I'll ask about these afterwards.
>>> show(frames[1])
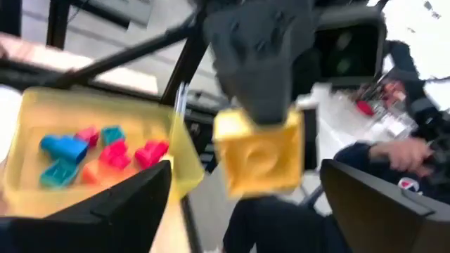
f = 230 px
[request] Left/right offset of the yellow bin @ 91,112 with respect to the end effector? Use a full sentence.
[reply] The TCP must translate sideways to align with the yellow bin @ 91,112, by 264 millimeters left.
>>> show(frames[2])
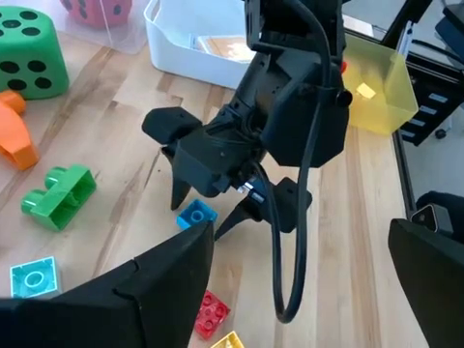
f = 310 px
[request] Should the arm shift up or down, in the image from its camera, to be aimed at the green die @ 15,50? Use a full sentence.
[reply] To point right at the green die @ 15,50, the image-frame shift for the gripper is up.
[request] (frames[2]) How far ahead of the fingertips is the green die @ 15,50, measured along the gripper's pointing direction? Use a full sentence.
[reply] The approach-axis offset between the TCP and the green die @ 15,50 is 270 millimeters.
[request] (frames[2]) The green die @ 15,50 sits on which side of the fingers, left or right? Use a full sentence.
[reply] The green die @ 15,50 is positioned to the gripper's left.
